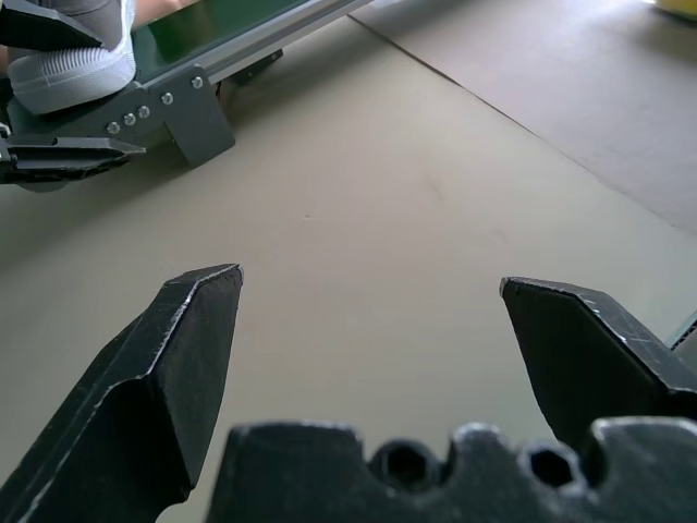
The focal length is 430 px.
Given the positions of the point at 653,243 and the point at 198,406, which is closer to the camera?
the point at 198,406

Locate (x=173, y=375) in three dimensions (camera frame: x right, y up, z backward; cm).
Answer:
(-2.5, -1.7, -6.3)

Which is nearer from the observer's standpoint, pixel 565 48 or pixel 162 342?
pixel 162 342

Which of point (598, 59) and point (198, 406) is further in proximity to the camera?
point (598, 59)

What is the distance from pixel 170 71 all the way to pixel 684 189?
12.50 inches

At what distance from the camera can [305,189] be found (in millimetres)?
289

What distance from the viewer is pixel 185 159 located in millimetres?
330

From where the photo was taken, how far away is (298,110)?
0.349m

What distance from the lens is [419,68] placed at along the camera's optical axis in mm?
363

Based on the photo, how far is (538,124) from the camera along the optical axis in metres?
0.292

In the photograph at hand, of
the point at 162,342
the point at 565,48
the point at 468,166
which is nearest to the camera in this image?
the point at 162,342

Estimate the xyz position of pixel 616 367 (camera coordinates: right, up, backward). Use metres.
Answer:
(0.043, -0.017, -0.066)

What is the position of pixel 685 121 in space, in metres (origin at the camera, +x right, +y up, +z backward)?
(0.220, 0.089, -0.273)

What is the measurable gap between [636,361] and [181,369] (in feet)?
0.224

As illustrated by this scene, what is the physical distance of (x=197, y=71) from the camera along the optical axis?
0.281 m

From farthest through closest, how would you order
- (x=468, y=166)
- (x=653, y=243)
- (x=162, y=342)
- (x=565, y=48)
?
1. (x=565, y=48)
2. (x=468, y=166)
3. (x=653, y=243)
4. (x=162, y=342)

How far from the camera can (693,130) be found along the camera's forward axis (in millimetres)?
267

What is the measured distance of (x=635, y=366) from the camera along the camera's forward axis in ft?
0.206

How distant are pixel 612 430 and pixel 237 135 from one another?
1.090ft

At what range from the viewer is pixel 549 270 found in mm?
219

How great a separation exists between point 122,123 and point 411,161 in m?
0.188

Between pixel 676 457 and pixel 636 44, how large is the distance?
39.2 centimetres

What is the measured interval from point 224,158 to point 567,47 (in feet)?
0.949
